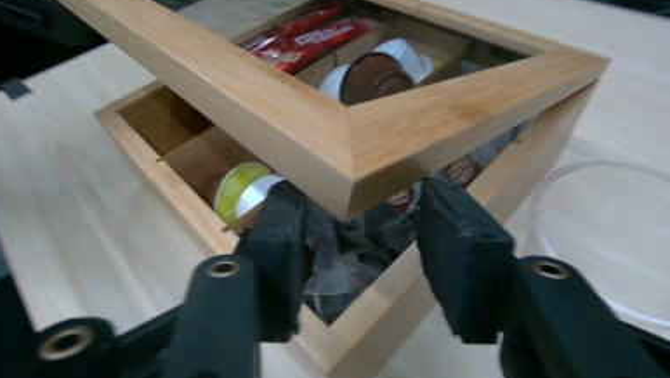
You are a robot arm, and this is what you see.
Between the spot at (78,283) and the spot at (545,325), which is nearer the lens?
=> The spot at (545,325).
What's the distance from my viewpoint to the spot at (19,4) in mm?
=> Approximately 179 mm.
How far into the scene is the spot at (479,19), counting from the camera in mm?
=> Approximately 263 mm.
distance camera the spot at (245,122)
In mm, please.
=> Approximately 95 mm.
